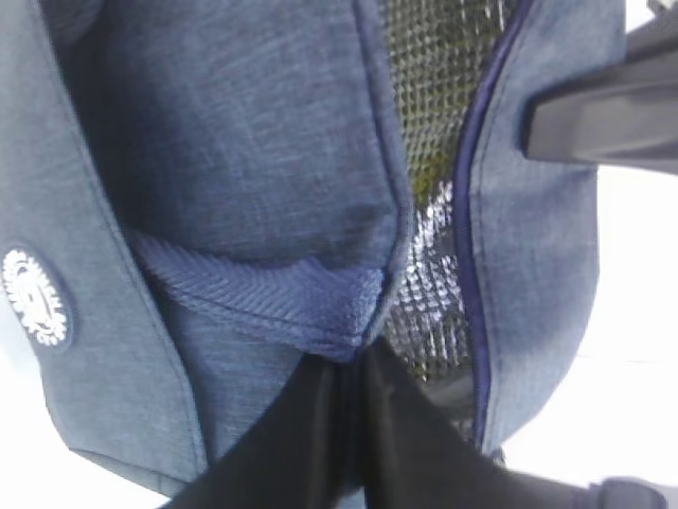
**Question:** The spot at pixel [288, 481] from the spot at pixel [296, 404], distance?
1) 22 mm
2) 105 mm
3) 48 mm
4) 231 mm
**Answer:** 1

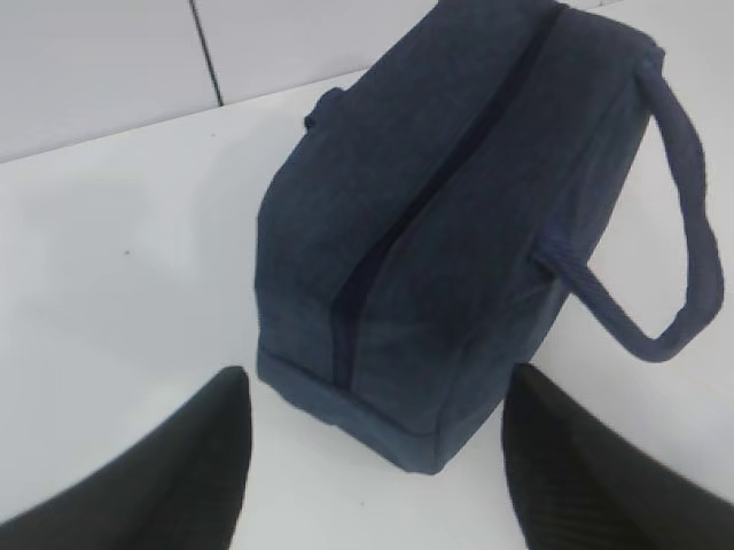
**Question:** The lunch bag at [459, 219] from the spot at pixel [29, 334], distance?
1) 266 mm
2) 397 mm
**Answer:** 1

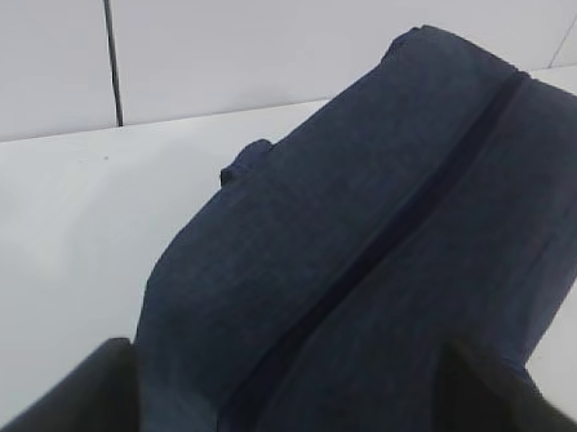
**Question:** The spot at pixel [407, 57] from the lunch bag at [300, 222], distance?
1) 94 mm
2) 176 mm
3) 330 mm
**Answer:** 1

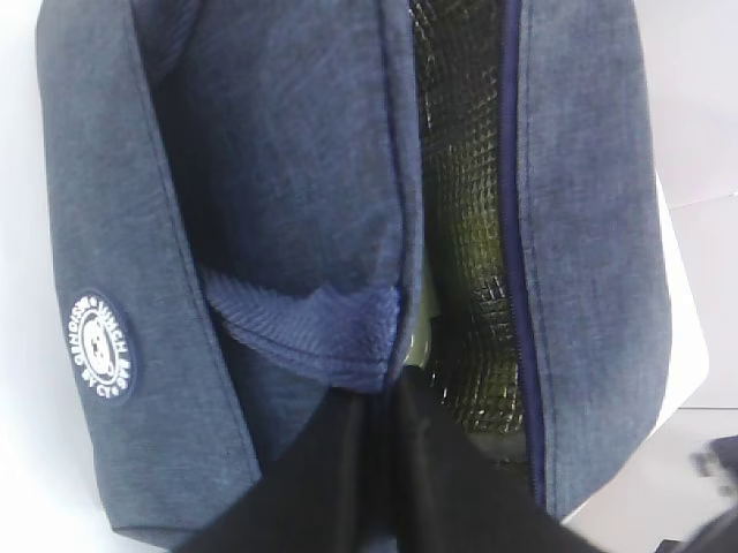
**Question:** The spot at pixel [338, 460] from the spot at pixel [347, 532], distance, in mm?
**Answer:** 16 mm

